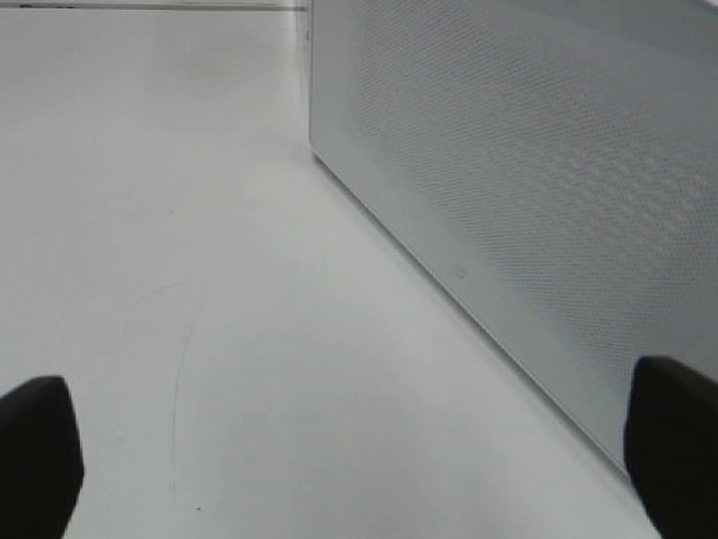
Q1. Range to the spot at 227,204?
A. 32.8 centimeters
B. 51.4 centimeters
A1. B.

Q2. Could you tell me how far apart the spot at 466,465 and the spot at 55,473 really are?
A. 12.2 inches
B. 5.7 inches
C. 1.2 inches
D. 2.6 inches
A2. A.

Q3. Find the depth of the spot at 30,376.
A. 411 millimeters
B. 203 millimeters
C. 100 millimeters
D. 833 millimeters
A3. A.

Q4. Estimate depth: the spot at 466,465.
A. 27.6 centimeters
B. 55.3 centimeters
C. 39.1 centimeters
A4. C.

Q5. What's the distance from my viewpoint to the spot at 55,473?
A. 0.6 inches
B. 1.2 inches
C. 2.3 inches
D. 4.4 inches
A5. D.

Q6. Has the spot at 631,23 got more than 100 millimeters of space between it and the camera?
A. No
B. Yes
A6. B.

